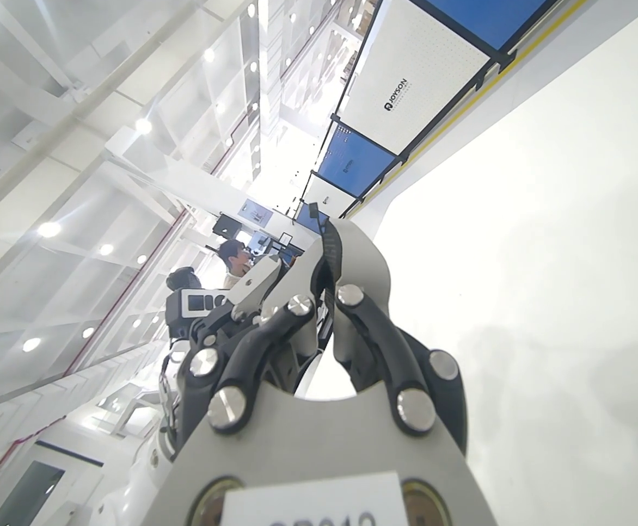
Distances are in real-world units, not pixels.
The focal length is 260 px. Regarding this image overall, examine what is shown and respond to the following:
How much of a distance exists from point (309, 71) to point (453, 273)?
29.158 feet

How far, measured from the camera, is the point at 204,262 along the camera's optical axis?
7568 millimetres

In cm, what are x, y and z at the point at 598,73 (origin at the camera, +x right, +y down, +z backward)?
(29.8, -20.2, -22.5)

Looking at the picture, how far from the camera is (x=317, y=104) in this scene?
23.331ft

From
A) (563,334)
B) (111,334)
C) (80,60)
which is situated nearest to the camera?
(563,334)

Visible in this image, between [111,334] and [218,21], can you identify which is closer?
[218,21]

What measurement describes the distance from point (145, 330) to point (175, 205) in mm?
4053

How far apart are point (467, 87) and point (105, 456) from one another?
902.0 cm

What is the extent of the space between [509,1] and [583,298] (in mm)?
2424

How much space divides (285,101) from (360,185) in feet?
16.583

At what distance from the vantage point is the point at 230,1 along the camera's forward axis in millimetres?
4748

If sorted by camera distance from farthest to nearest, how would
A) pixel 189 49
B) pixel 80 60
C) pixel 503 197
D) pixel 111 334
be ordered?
pixel 111 334 → pixel 189 49 → pixel 80 60 → pixel 503 197

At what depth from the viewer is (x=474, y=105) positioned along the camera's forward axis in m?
1.843

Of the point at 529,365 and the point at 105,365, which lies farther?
the point at 105,365

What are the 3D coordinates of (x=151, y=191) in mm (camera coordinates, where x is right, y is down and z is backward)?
(-4113, -1829, -6093)

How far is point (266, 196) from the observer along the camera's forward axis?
24.200 ft

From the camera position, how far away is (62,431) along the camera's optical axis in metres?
6.036

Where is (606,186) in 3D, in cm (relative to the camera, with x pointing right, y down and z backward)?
(23.6, -6.3, -18.3)

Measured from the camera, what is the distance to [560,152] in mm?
234

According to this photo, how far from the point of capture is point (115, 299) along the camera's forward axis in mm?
7138

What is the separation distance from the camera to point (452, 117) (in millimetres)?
2155

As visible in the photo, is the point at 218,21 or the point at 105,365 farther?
the point at 105,365

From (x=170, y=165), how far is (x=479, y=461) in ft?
20.068
